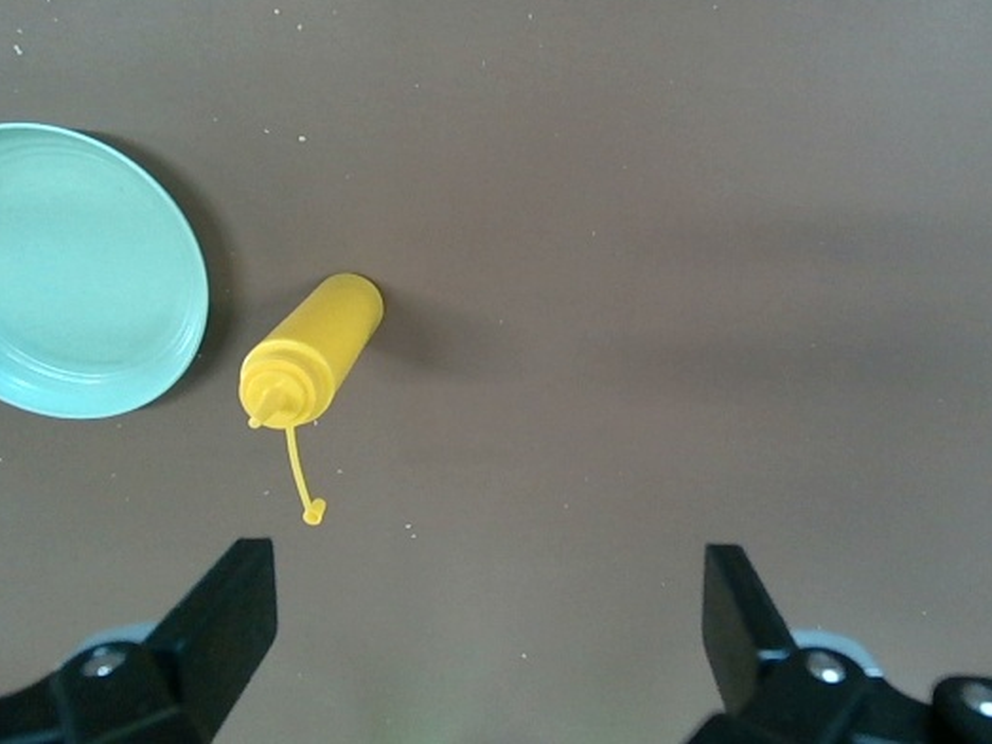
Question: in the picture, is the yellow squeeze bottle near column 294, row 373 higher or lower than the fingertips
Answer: higher

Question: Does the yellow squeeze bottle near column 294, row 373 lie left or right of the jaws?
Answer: left

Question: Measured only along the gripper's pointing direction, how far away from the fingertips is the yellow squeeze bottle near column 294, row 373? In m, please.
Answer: about 0.200 m

